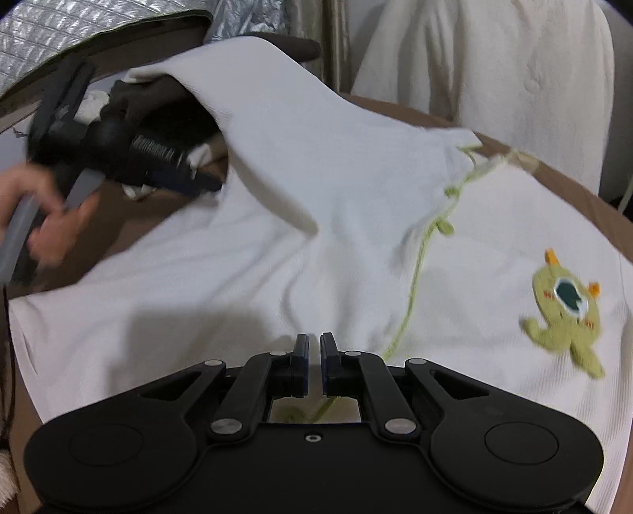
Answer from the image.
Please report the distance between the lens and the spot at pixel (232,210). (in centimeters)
28.1 centimeters.
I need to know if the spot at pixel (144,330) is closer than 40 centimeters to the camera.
Yes
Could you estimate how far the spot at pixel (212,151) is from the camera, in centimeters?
38.1 centimeters from the camera.
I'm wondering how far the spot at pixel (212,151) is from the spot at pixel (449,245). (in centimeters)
About 32.8 centimeters.
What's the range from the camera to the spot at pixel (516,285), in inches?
Depth: 8.5 inches.
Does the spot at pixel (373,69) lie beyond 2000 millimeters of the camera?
No
